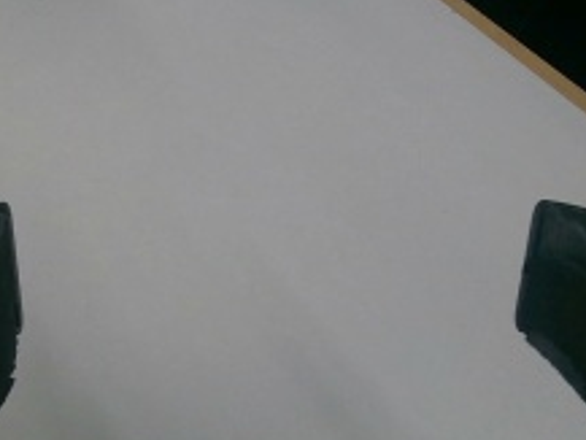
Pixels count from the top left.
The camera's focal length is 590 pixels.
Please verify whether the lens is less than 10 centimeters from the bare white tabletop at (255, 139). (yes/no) no
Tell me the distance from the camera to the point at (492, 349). approximately 22.0 centimeters
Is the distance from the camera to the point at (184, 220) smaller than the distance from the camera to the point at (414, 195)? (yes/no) yes
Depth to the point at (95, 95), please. approximately 21.5 centimeters
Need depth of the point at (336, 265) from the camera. approximately 21.3 centimeters
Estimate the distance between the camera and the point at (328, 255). approximately 21.4 centimeters
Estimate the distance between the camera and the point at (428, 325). approximately 21.4 centimeters
